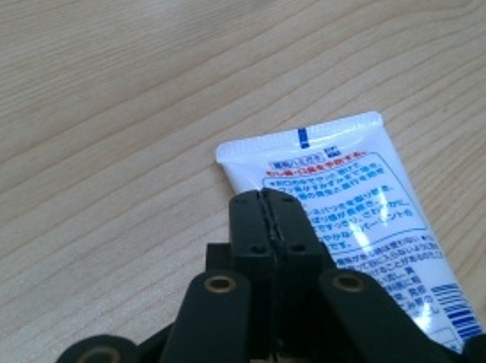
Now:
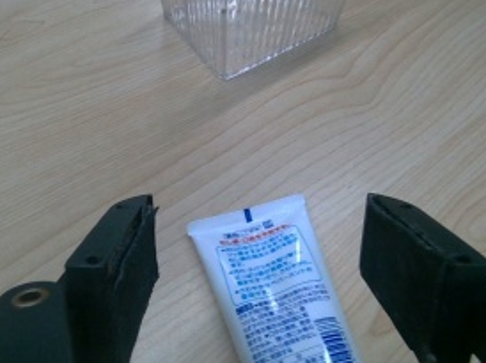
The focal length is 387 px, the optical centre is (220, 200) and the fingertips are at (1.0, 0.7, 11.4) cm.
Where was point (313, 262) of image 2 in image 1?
[411, 204]
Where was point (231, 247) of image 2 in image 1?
[283, 180]
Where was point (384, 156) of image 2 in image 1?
out of view
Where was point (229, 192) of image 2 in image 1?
[280, 106]
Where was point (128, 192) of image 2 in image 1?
[136, 99]
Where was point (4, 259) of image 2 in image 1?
out of view
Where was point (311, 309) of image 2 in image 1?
[423, 271]
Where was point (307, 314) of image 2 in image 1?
[418, 279]
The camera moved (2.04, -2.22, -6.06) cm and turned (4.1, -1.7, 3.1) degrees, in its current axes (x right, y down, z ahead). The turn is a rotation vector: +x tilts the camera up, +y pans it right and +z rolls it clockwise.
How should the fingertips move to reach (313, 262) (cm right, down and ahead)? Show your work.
Match in image 1: (411, 204)
Lens distortion: small
Corrected for the turn = (411, 204) rotated by (-4.1, 1.7, -3.1) degrees = (427, 221)
Parallax in x = 427 - 313 = 114 px
Pixels from centre = 427 - 220 = 207 px
Depth = (focal length * move right - pixels from centre * move ahead) / parallax = (387 * 2.04 - 207 * (-6.06)) / 114 = (789.48 - (-1254.42)) / 114 = 2043.9 / 114 = 17.9 cm
Right of the camera = (x - centre x) * depth / focal length = (313 - 220) * 17.9 / 387 = 4.3 cm
Down from the camera = (y - centre y) * depth / focal length = (262 - 200) * 17.9 / 387 = 2.9 cm
Offset = (right, down, depth) - fingertips = (4.3, 2.9, 17.9) - (1.0, 0.7, 11.4) = (3.3, 2.2, 6.5) cm
Would closing now pinch that exact spot? no
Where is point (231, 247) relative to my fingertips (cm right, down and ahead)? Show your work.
Match in image 1: (283, 180)
Lens distortion: small
Corrected for the turn = (283, 180) rotated by (-4.1, 1.7, -3.1) degrees = (294, 204)
Parallax in x = 294 - 231 = 63 px
Pixels from centre = 294 - 220 = 74 px
Depth = (focal length * move right - pixels from centre * move ahead) / parallax = (387 * 2.04 - 74 * (-6.06)) / 63 = (789.48 - (-448.44)) / 63 = 1237.92 / 63 = 19.6 cm
Right of the camera = (x - centre x) * depth / focal length = (231 - 220) * 19.6 / 387 = 0.6 cm
Down from the camera = (y - centre y) * depth / focal length = (247 - 200) * 19.6 / 387 = 2.4 cm
Offset = (right, down, depth) - fingertips = (0.6, 2.4, 19.6) - (1.0, 0.7, 11.4) = (-0.4, 1.7, 8.2) cm
Would closing now pinch that exact spot? no
